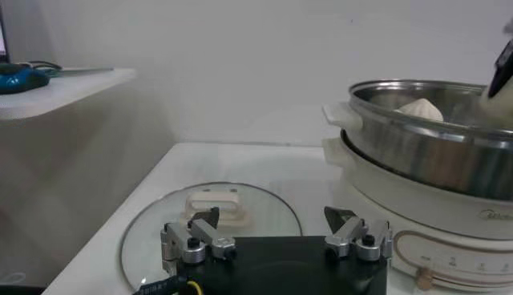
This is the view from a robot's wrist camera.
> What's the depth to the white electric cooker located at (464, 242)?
The white electric cooker located at (464, 242) sits about 29.2 cm away.
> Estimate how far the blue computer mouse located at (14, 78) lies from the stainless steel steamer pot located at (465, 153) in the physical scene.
My estimate is 57.6 cm.
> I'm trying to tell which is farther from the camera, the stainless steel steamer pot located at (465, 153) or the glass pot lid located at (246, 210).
The glass pot lid is deeper.
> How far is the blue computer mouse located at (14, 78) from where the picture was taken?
37.3 cm.
